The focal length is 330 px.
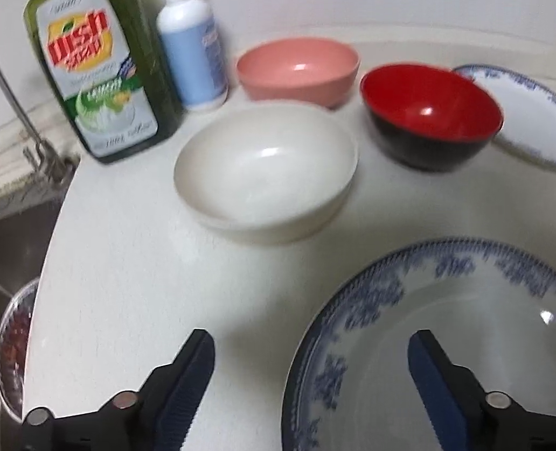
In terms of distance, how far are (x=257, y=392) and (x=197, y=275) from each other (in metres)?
0.09

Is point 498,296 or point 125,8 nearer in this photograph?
point 498,296

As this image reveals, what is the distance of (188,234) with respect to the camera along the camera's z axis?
0.840 ft

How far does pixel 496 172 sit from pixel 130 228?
1.096 ft

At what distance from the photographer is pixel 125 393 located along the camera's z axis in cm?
7.3

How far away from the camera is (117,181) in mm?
312

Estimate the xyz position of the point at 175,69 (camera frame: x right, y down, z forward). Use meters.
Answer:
(-0.110, -0.165, 0.311)

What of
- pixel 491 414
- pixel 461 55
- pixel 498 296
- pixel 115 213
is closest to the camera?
pixel 491 414

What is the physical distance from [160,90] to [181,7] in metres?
0.09

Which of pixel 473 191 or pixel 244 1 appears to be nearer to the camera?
pixel 473 191

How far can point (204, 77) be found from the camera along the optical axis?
325 millimetres

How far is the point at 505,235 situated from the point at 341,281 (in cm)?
13.9

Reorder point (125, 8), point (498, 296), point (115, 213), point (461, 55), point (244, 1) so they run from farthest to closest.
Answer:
point (461, 55), point (244, 1), point (115, 213), point (125, 8), point (498, 296)

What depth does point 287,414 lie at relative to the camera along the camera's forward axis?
143 mm

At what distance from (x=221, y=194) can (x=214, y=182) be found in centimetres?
1.3

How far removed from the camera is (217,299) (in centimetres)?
21.8

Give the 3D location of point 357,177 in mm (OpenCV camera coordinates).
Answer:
(66, -41, 270)

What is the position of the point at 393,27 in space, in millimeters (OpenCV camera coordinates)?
(140, -260, 355)

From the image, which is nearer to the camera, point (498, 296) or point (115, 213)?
point (498, 296)

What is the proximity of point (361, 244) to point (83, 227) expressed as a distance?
25.4cm

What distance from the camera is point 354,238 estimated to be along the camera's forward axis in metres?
0.23

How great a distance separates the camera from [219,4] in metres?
0.32

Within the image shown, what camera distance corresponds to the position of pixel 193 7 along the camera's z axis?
0.880ft
